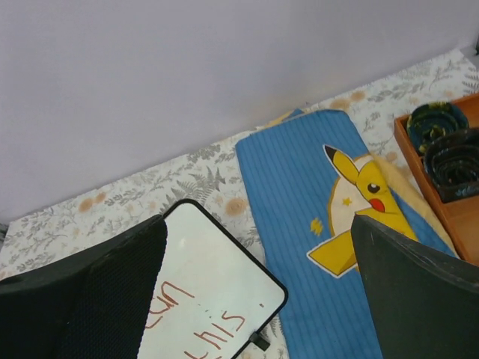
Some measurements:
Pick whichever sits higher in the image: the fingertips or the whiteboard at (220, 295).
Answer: the fingertips
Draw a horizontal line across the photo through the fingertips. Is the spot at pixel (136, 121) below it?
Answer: no
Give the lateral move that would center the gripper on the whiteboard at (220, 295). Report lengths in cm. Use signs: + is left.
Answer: +5.3
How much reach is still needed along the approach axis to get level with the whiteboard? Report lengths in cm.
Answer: 7.5
